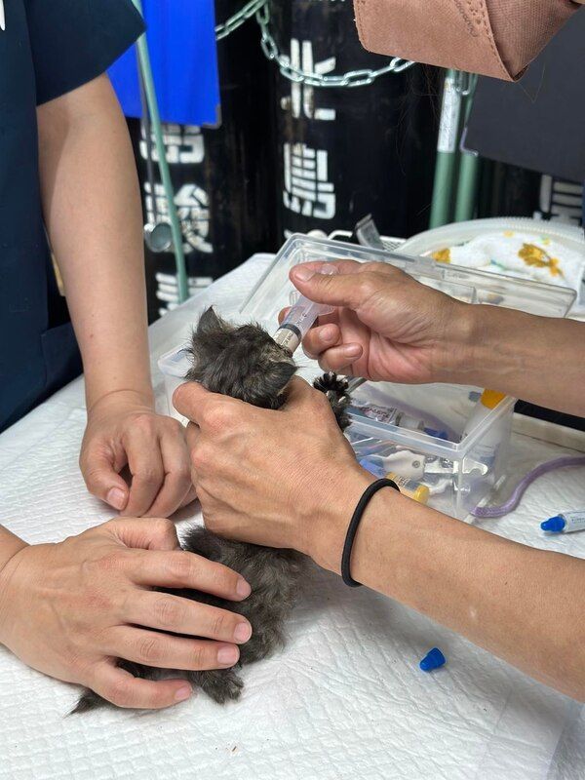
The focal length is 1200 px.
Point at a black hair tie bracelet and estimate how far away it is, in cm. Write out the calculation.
Pixel: (356, 525)
Opposite edges: (343, 581), (376, 480)
Apparent size = sqrt((376 - 343)**2 + (581 - 480)**2) = 106 px
True size ~ 5.5 cm
Depth = focal length * true size / apparent size = 1200 * 5.5 / 106 = 62.3 cm
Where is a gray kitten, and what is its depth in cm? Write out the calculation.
Pixel: (259, 565)
Opposite edges: (221, 703), (256, 326)
Apparent size = sqrt((256 - 221)**2 + (703 - 326)**2) = 379 px
True size ~ 21.2 cm
Depth = focal length * true size / apparent size = 1200 * 21.2 / 379 = 67.1 cm
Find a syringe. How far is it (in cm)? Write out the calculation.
Pixel: (302, 317)
Opposite edges: (282, 346), (335, 267)
Apparent size = sqrt((335 - 282)**2 + (346 - 267)**2) = 95 px
True size ~ 6.2 cm
Depth = focal length * true size / apparent size = 1200 * 6.2 / 95 = 78.3 cm
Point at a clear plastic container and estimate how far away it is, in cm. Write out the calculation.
Pixel: (410, 408)
Opposite edges: (264, 273), (507, 451)
Apparent size = sqrt((507 - 264)**2 + (451 - 273)**2) = 301 px
True size ~ 20.2 cm
Depth = focal length * true size / apparent size = 1200 * 20.2 / 301 = 80.5 cm
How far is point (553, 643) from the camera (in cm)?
58.0
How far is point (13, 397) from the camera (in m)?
0.846
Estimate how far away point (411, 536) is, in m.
0.613
